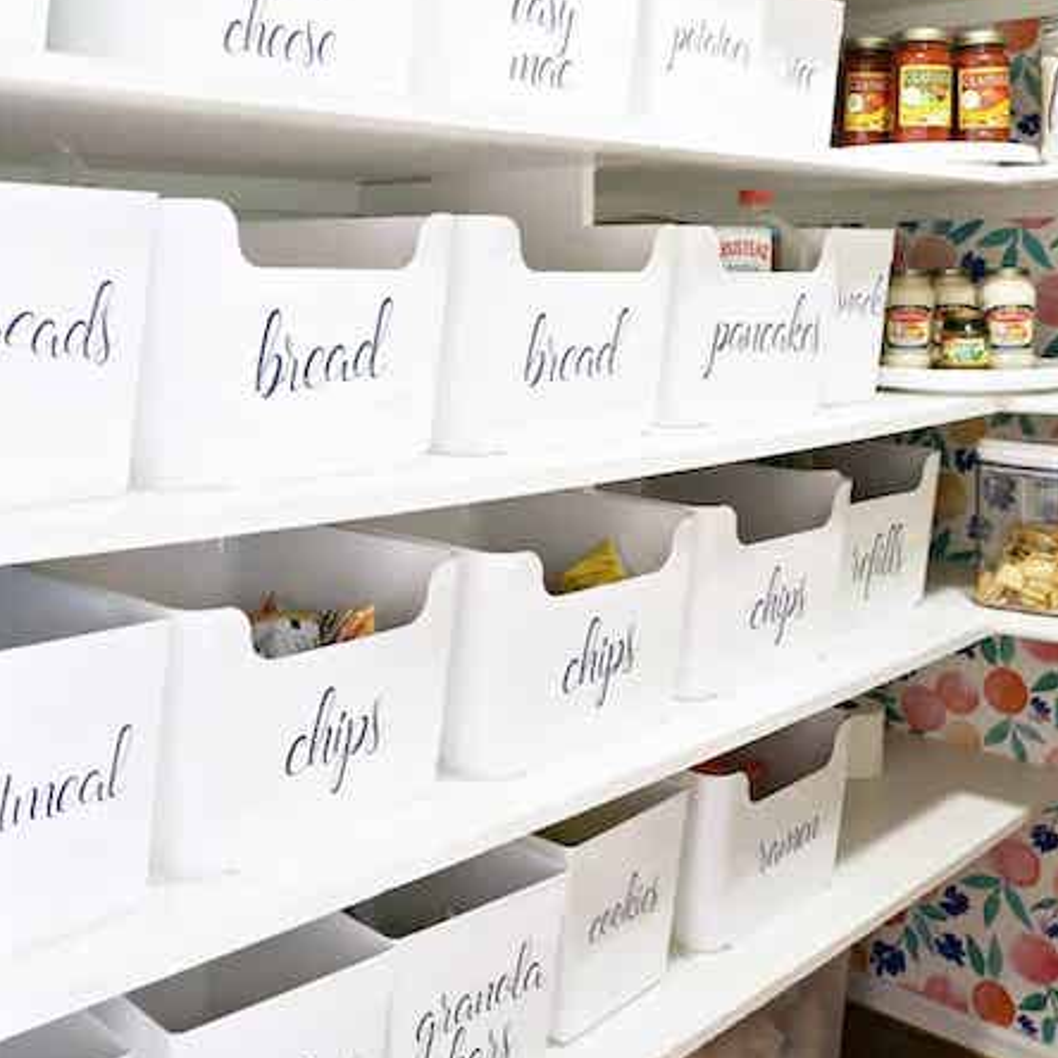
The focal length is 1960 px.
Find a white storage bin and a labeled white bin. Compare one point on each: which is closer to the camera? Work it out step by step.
White storage bin: pixel (301, 704), depth ≈ 146.9 cm
Labeled white bin: pixel (44, 756), depth ≈ 130.5 cm
Compare the depths: 130.5 < 146.9
Answer: labeled white bin
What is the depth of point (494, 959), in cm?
164.7
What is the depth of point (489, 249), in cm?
158.3
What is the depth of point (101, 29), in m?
1.351
